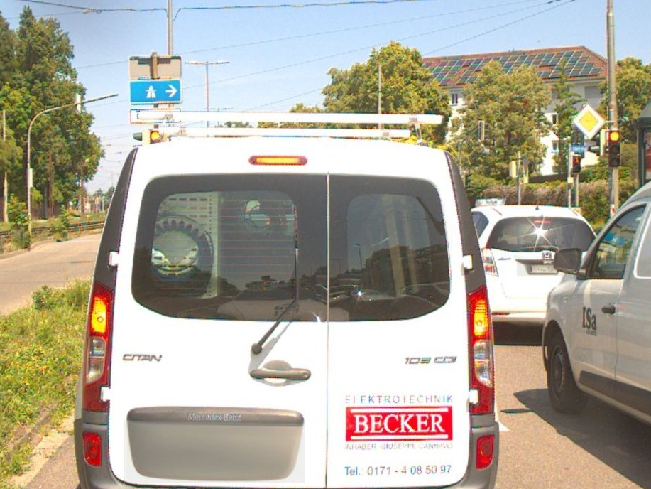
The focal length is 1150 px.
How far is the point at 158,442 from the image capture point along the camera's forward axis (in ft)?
14.0

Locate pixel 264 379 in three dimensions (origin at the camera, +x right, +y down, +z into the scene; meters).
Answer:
(-0.24, 0.49, 4.41)

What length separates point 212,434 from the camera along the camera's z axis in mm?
4389

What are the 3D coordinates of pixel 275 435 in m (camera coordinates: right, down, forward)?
(-0.19, 0.70, 4.43)

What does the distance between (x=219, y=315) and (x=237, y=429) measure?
42 cm

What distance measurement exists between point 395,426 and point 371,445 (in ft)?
0.39

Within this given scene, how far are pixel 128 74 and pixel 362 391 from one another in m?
22.3

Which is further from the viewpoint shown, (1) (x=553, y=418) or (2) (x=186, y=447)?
(1) (x=553, y=418)

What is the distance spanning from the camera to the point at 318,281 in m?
4.39

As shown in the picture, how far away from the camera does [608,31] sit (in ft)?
134

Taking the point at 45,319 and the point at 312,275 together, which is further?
the point at 45,319

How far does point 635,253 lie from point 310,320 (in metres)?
3.67

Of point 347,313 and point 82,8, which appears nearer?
point 347,313

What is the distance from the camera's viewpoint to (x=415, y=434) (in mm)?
4460

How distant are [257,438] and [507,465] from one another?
37.6 inches

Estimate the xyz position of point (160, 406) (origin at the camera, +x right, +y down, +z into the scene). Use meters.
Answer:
(-0.64, 0.59, 4.42)

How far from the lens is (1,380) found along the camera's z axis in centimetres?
812

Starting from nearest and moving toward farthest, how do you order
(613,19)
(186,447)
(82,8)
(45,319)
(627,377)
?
1. (186,447)
2. (627,377)
3. (45,319)
4. (82,8)
5. (613,19)

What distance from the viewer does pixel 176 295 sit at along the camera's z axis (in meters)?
4.68

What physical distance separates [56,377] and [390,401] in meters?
4.95

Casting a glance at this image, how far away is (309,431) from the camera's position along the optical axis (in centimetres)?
441

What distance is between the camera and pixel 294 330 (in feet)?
14.4

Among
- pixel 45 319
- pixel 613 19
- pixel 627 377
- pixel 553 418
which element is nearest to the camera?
pixel 627 377
